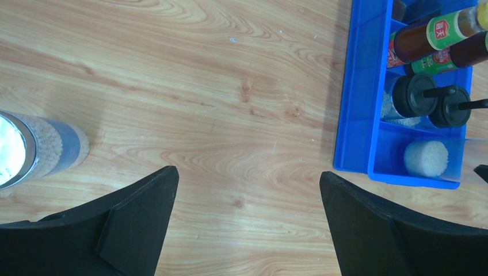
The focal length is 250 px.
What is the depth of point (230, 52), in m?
0.371
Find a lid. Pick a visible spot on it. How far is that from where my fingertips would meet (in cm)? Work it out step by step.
Where the fingertips would meet: pixel (247, 171), depth: about 14.9 cm
Lid: pixel (17, 149), depth: about 17.0 cm
Forward = object depth - fingertip depth = 17.0 - 14.9 = 2.1 cm
Right of the fingertips: about -15.9 cm
Down from the fingertips: about -1.3 cm
Total distance = sqrt(forward^2 + right^2 + down^2) = sqrt(2.1^2 + (-15.9)^2 + (-1.3)^2) = 16.1 cm
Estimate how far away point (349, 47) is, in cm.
43.3
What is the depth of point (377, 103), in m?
0.352
